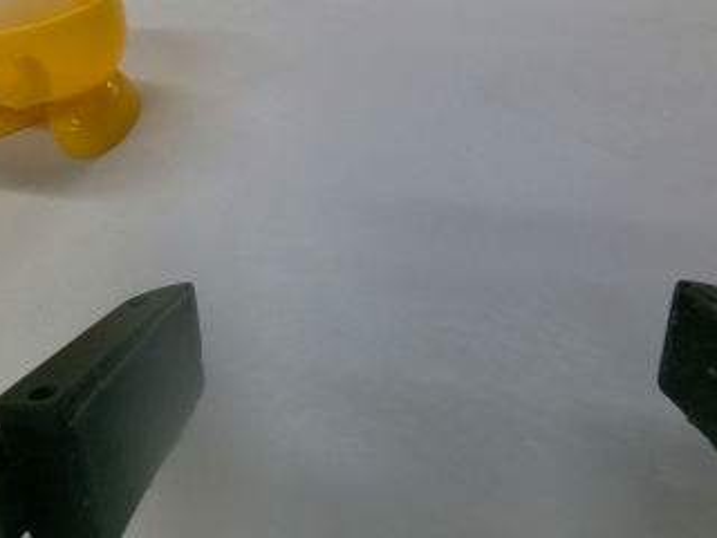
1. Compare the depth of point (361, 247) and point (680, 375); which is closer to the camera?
Point (680, 375) is in front.
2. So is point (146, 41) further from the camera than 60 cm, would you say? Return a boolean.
False
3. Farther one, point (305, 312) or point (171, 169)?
Point (171, 169) is farther.
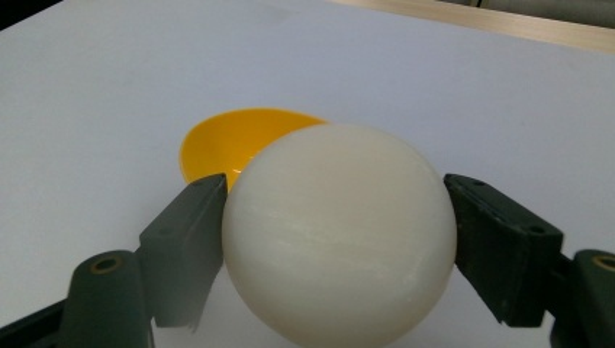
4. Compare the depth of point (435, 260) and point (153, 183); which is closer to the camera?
Point (435, 260) is in front.
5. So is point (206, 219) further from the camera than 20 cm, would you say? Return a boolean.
False
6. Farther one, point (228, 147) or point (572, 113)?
Point (572, 113) is farther.
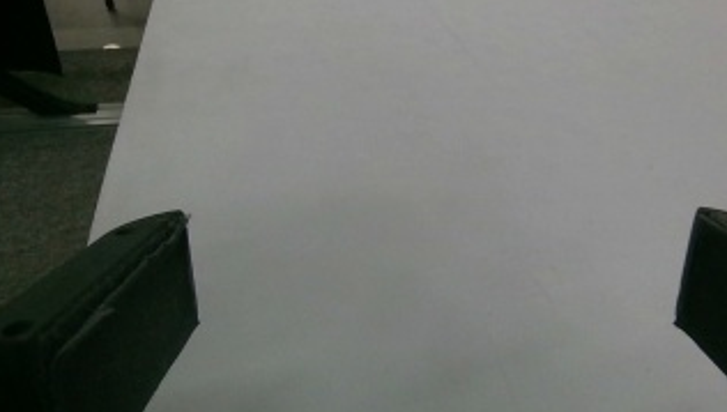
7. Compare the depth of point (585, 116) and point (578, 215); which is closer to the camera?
Point (578, 215) is in front.
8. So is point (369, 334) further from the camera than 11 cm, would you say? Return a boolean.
True
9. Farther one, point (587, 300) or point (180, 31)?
Point (180, 31) is farther.
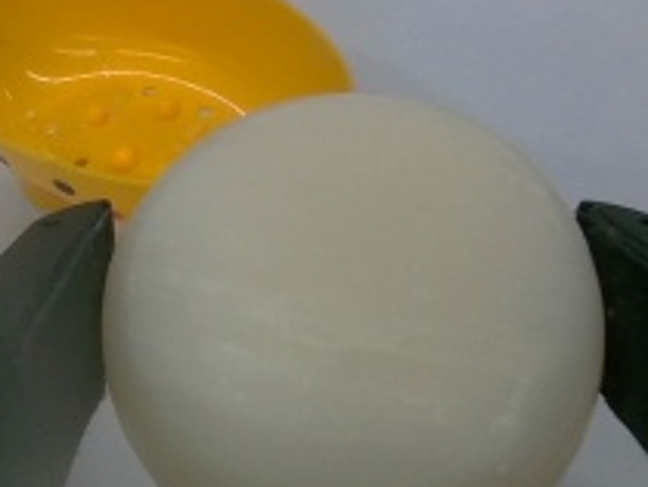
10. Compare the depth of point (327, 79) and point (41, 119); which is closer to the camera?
Point (327, 79) is in front.
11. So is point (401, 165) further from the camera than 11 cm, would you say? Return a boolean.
False
